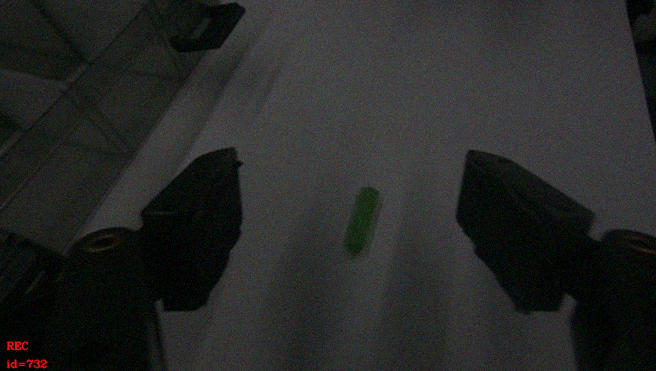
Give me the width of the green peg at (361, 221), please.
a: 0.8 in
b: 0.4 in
b
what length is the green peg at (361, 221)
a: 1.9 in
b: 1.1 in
b
